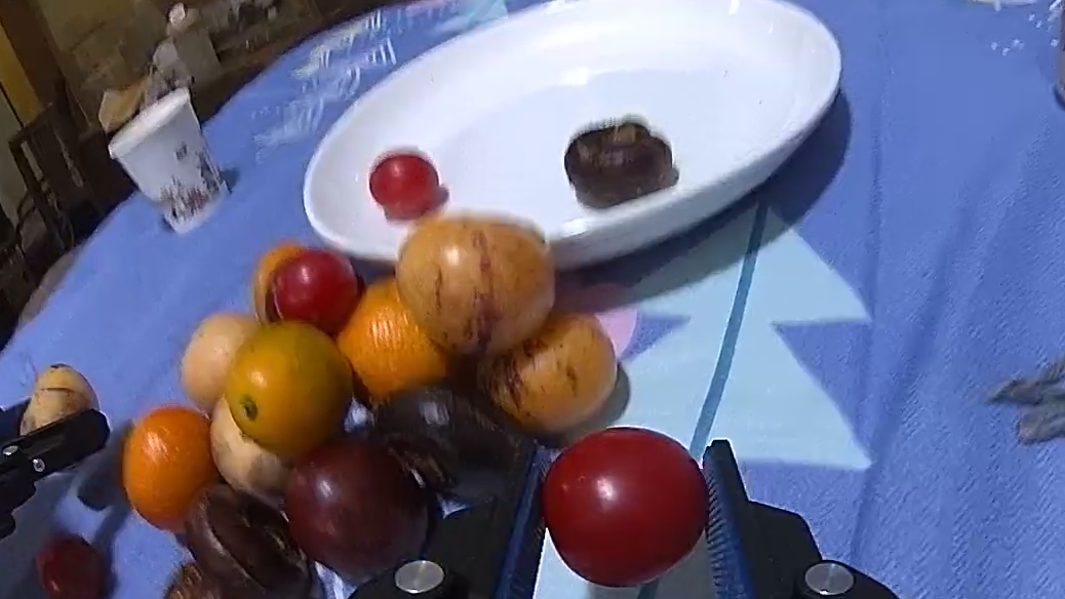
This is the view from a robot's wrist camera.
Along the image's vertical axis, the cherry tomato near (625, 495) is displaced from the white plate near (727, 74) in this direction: down.
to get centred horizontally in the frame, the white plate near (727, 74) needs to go left.
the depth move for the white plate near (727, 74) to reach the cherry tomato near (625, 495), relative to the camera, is closer
